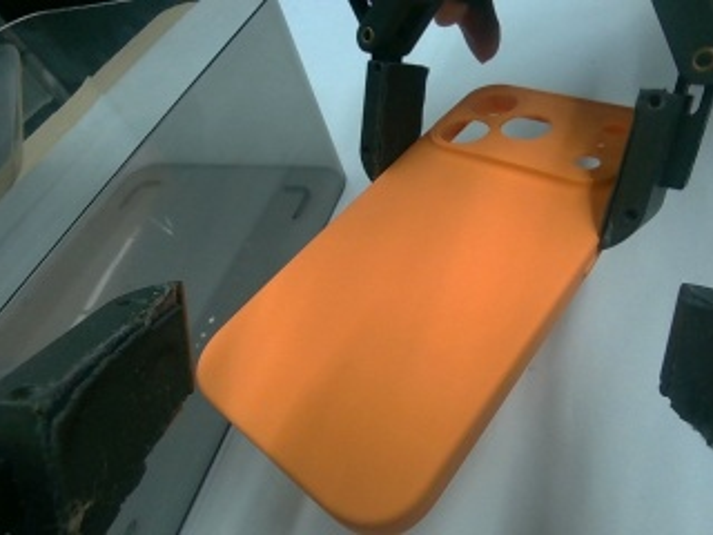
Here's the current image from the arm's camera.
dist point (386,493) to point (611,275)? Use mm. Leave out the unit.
133
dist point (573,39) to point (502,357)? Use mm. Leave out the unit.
247
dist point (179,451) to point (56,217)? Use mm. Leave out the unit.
200
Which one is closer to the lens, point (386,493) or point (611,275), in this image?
point (386,493)
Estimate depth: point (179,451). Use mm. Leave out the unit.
190
